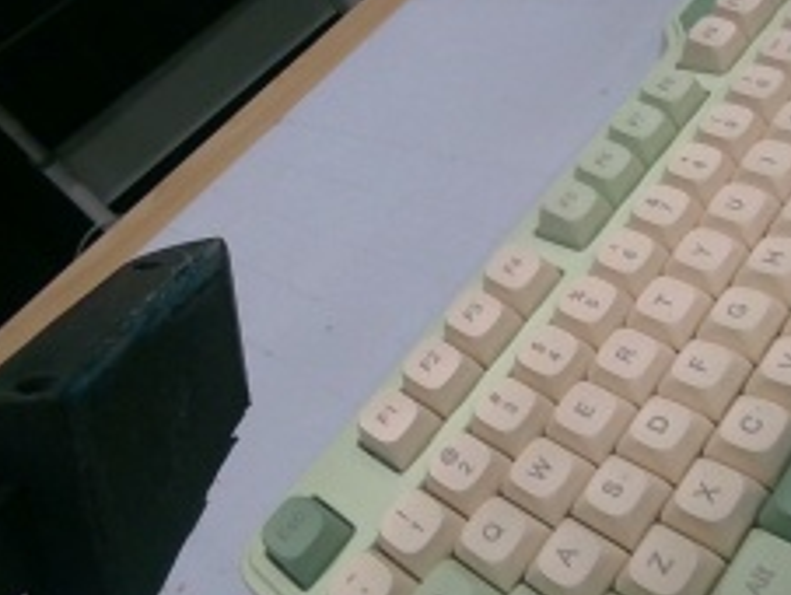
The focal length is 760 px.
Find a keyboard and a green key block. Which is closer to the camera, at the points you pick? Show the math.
Keyboard: pixel (593, 554), depth ~ 16.5 cm
Green key block: pixel (306, 533), depth ~ 19.1 cm
Comparison: 16.5 < 19.1
Answer: keyboard
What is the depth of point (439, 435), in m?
0.204
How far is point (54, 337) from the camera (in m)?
0.076
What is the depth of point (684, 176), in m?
0.223
